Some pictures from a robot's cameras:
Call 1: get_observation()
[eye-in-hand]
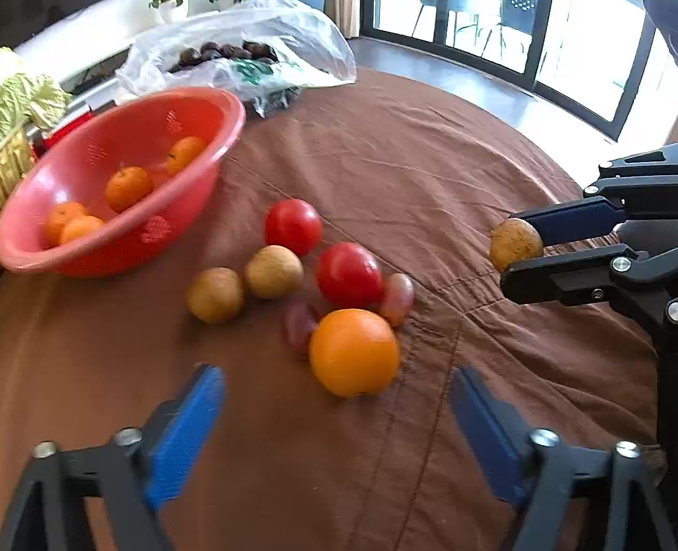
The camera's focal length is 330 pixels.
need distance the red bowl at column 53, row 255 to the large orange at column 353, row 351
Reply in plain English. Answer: Roughly 14.1 cm.
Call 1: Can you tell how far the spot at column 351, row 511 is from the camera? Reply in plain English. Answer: Approximately 10.3 cm.
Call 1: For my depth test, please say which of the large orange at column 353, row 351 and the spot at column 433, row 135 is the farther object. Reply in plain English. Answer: The spot at column 433, row 135.
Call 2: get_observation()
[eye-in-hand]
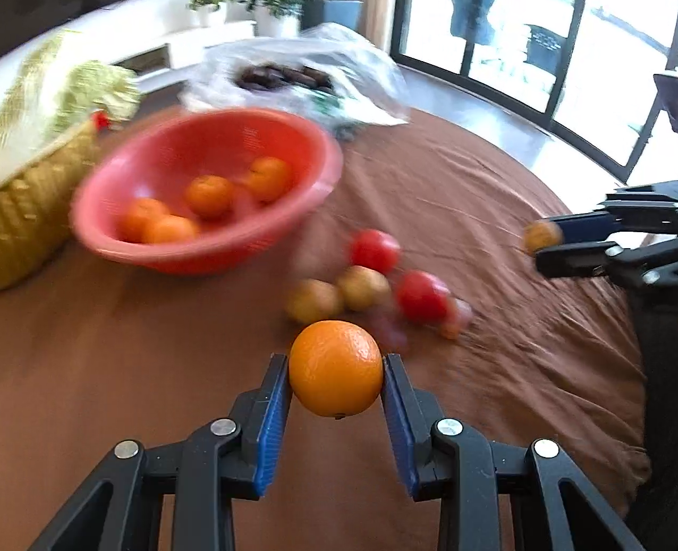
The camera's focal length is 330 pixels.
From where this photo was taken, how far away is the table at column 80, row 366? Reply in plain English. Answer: Looks like 15.6 cm.
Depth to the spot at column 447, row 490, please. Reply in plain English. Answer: It's 6.1 cm away.
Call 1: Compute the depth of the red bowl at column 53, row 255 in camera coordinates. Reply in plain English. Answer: 10.8 cm or so.
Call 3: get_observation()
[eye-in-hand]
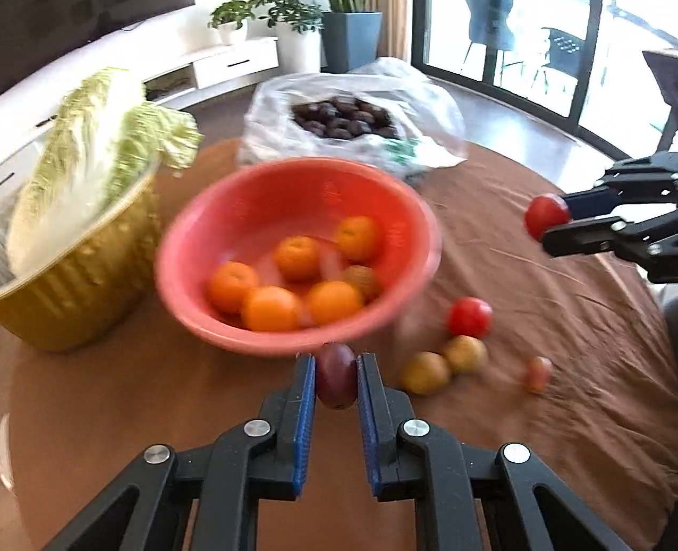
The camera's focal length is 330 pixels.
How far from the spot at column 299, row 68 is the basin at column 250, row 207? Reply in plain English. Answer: Straight line: 199.5 cm.
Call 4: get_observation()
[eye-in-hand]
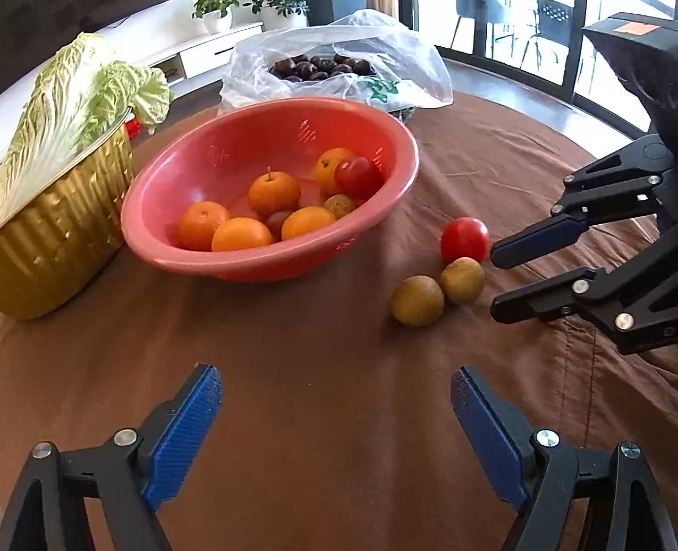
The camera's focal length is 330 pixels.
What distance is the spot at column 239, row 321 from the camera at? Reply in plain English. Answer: The spot at column 239, row 321 sits about 18.2 cm away.
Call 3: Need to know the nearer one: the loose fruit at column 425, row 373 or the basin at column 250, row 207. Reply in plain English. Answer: The loose fruit is closest.
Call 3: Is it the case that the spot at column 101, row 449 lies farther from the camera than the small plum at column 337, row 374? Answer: yes
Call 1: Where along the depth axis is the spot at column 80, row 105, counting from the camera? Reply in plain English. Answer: About 127.0 cm.
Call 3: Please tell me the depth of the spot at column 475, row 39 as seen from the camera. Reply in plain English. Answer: The camera is 191.7 cm from the spot at column 475, row 39.
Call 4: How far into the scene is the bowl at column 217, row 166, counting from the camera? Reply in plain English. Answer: 25.2 cm or so.
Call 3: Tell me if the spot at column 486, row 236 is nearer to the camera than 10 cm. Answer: no
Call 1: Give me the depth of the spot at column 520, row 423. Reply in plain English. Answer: 7.2 cm.
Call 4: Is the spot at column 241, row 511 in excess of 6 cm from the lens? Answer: yes
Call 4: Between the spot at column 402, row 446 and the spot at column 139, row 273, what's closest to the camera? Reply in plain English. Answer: The spot at column 402, row 446, by the look of it.
